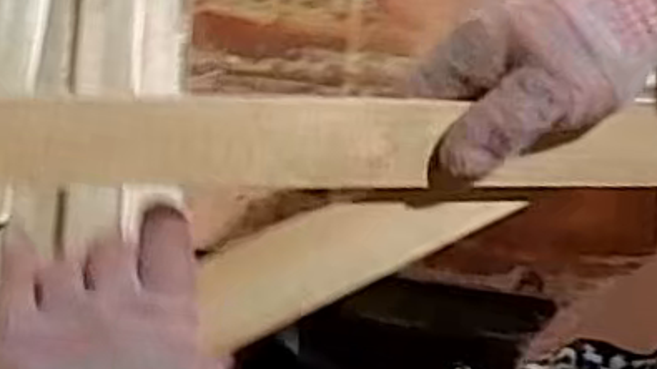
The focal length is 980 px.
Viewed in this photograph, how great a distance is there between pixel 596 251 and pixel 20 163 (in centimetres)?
41.2

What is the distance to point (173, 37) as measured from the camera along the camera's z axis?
2.176 feet

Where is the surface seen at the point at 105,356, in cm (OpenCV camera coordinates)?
(-9.2, 7.1, 40.0)

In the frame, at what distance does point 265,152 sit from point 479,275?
0.921ft

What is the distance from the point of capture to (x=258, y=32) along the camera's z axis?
68.2 centimetres

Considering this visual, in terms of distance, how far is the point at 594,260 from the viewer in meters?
0.671

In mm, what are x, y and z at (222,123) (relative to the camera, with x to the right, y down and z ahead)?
(-46, -26, 424)

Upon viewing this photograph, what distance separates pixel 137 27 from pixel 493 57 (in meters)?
0.294

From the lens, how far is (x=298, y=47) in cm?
68.3

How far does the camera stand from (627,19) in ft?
1.472

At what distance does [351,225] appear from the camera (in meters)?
0.466

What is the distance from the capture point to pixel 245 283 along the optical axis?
44.5cm

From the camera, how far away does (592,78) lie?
1.443 feet

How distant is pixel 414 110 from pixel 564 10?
0.080 meters

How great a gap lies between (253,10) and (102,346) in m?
0.342

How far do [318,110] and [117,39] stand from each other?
0.260 meters

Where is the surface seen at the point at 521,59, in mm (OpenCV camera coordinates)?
(85, -56, 445)

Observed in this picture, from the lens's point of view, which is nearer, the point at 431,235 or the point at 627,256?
the point at 431,235

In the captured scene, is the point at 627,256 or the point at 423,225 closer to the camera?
the point at 423,225

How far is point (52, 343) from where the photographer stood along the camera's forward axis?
402 mm

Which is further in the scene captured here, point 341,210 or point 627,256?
point 627,256
